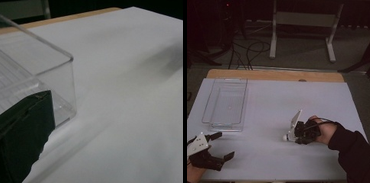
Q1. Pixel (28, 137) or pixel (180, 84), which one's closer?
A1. Pixel (28, 137), by the look of it.

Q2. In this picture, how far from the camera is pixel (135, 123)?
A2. That's 19.9cm.

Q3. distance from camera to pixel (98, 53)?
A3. The depth is 33.9cm.

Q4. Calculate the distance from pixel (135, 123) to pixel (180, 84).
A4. 12.3cm

